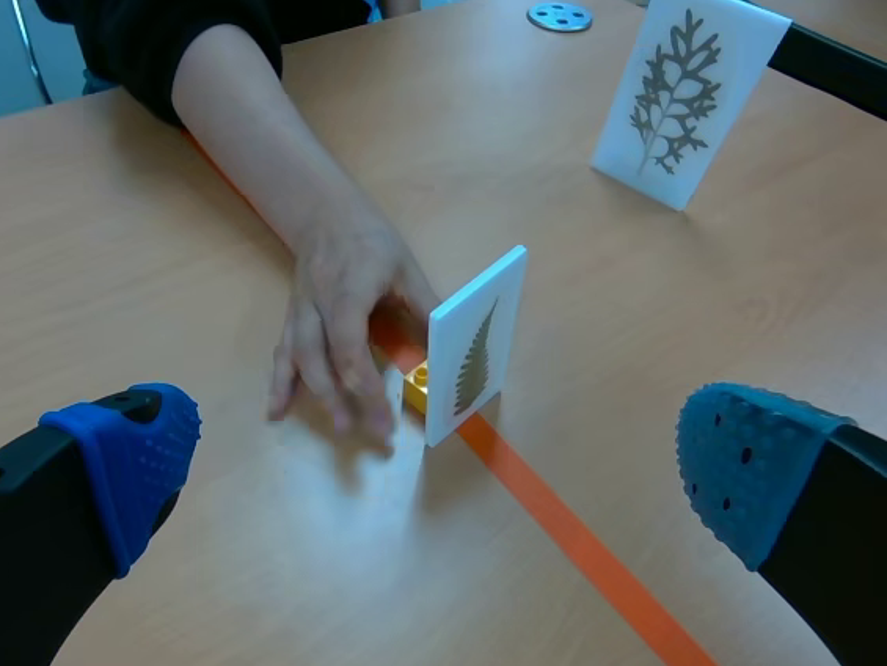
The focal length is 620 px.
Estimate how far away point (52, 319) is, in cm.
39.0
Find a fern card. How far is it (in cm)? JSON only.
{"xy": [704, 49], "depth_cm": 42.9}
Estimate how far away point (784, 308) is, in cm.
43.2
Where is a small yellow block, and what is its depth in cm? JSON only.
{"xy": [413, 390], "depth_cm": 35.5}
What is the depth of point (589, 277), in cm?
44.0
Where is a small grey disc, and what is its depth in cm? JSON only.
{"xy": [553, 16], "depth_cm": 69.8}
